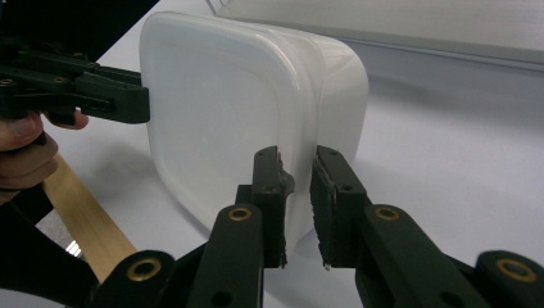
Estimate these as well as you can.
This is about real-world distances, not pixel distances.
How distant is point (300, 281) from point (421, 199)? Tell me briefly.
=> From point (421, 199) to point (300, 281) it is 9 centimeters.
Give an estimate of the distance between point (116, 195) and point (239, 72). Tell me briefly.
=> The distance of point (116, 195) from point (239, 72) is about 21 centimeters.
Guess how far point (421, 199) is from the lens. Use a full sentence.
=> Seen from the camera, point (421, 199) lies at a depth of 16 centimeters.
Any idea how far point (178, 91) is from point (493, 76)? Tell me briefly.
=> The straight-line distance between point (178, 91) and point (493, 76) is 21 centimeters.
